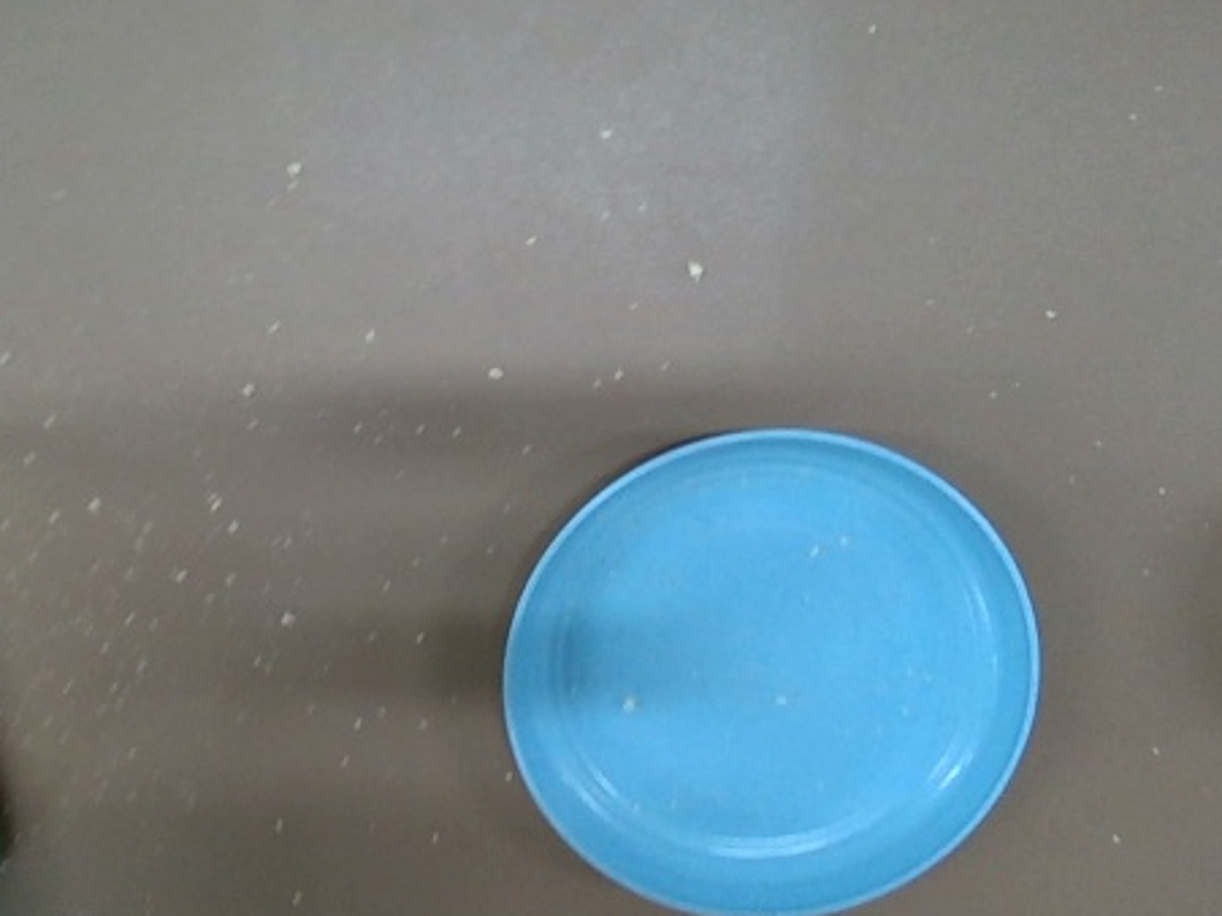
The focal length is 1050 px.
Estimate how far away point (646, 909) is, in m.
0.45
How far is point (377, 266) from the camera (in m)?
0.38
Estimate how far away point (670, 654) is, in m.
0.41
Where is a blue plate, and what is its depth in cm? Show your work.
Position in the image: (773, 638)
Opposite edges: (505, 674), (1036, 674)
Size in the image = 1036 − 505 = 531 px
Real size ≈ 19.7 cm
Depth = focal length × real size / size in the image = 1050 × 19.7 / 531 = 39.0 cm
